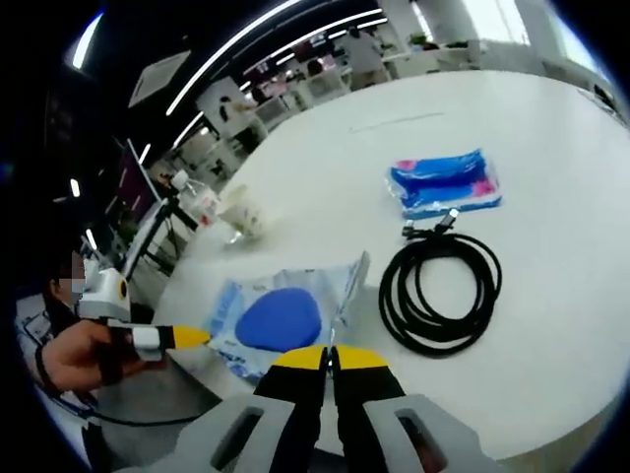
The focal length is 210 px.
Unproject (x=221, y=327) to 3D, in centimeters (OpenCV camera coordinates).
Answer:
(-12.6, 10.1, 22.0)

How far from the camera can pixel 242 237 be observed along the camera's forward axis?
38.7 centimetres

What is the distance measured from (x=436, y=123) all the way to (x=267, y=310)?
44.9cm

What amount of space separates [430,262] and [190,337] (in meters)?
0.27

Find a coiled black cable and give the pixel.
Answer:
[438,291]

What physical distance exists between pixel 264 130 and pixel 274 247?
287.9cm

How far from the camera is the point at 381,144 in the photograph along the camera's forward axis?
36.4cm

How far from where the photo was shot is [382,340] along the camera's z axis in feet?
0.54

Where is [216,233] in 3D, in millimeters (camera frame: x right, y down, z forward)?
(-276, -32, 478)

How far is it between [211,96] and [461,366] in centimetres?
515.2

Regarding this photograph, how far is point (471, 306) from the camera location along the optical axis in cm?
14.0

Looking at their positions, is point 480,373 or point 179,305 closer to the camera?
point 480,373

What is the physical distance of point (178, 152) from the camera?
3705 millimetres

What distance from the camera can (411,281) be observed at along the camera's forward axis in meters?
0.18

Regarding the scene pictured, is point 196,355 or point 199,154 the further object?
point 199,154

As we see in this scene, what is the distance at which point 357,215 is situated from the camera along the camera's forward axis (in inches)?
10.72

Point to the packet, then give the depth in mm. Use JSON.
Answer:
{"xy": [281, 320], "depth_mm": 178}

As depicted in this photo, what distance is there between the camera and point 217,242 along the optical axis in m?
0.44
